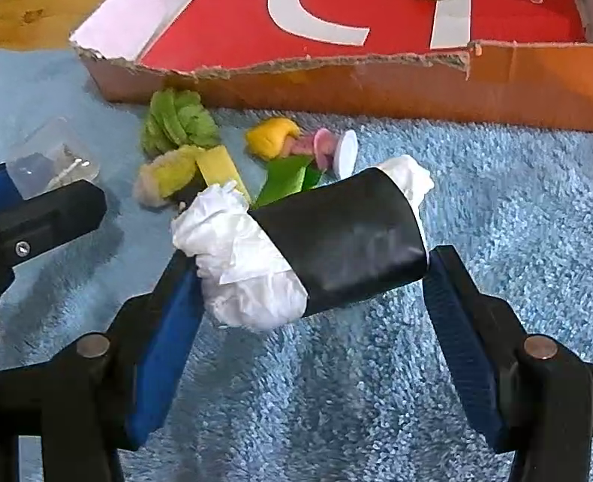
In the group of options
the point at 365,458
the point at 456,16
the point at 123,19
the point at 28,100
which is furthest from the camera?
the point at 28,100

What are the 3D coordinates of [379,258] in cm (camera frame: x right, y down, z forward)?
(2.0, 0.5, 11.0)

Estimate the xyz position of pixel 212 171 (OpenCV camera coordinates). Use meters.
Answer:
(-0.032, -0.026, 0.175)

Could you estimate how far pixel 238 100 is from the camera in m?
0.211

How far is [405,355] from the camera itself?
0.149m

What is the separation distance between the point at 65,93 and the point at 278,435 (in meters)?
0.249

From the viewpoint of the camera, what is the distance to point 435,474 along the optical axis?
128mm

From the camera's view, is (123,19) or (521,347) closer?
(521,347)

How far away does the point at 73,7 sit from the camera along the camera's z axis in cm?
35.6

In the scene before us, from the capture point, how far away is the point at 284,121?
0.635 feet

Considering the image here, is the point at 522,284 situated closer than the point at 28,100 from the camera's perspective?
Yes

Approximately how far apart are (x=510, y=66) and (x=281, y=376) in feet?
0.436

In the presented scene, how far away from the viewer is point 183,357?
0.100m

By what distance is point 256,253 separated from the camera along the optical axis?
0.352 ft

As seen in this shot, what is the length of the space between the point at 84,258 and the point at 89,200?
5.9cm

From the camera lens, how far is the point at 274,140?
0.623 ft

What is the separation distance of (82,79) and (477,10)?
9.92 inches

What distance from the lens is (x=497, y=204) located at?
0.166 metres

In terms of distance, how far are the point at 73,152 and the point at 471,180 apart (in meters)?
0.159

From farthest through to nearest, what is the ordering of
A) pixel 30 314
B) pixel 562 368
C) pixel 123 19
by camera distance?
pixel 123 19
pixel 30 314
pixel 562 368

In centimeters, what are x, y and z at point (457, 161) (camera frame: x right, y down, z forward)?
(6.6, -3.1, 18.0)

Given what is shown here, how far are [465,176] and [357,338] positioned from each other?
0.077 m
